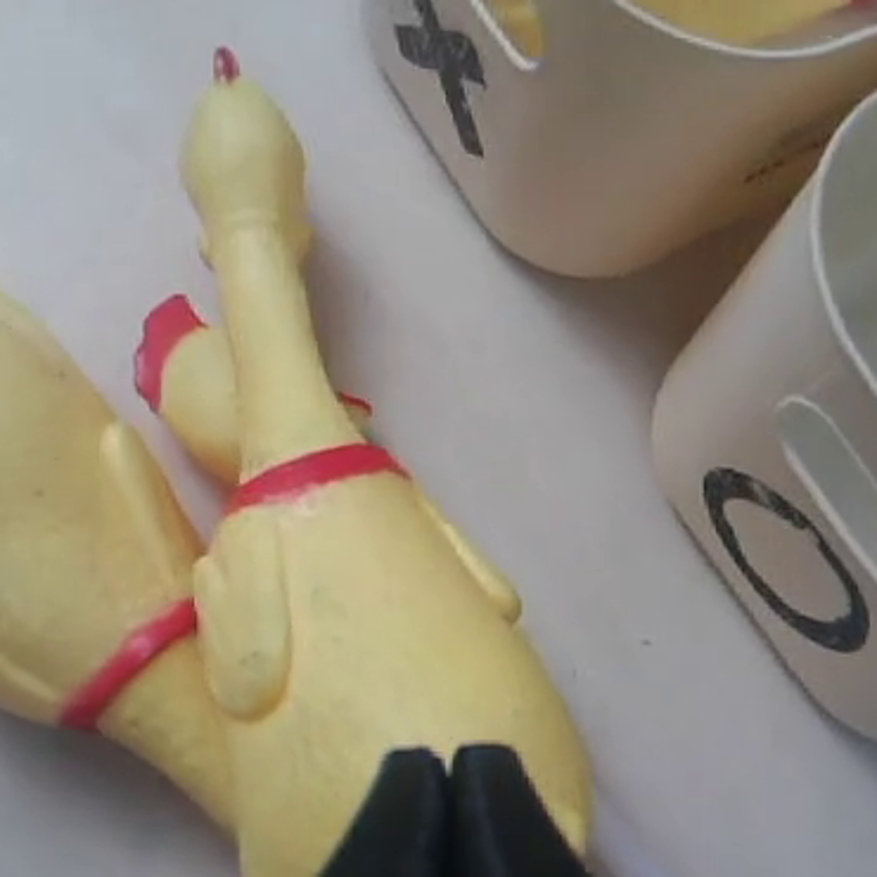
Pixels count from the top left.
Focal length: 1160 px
Left or right: which way must the jaws travel to line up with the long yellow rubber chicken located at x=361, y=638?

To center on the long yellow rubber chicken located at x=361, y=638, the arm must translate left.

Robot self-check: advance 30 centimeters in gripper direction; still short of the long yellow rubber chicken located at x=361, y=638?

no

